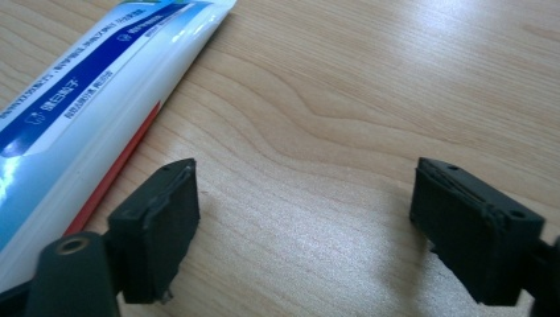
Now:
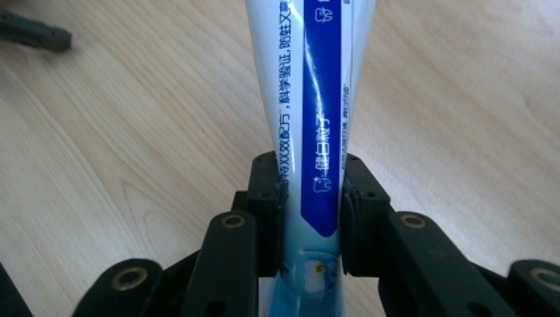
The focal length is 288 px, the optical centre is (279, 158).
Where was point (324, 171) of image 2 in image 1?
moved
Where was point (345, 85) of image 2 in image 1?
moved
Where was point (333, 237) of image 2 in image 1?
moved
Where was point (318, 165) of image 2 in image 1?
moved
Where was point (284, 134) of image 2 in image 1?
moved
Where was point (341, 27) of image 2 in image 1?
moved
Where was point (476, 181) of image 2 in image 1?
[340, 47]
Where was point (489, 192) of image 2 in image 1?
[358, 53]
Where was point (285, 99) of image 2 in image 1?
moved
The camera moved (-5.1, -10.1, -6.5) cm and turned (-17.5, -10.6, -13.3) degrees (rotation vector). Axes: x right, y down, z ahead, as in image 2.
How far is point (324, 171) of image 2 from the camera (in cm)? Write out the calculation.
Same point in image 1: it moved, so can't triangulate
Depth by eye: about 8.1 cm
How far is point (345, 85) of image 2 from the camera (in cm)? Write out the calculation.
Same point in image 1: it moved, so can't triangulate
Depth by eye: about 7.9 cm
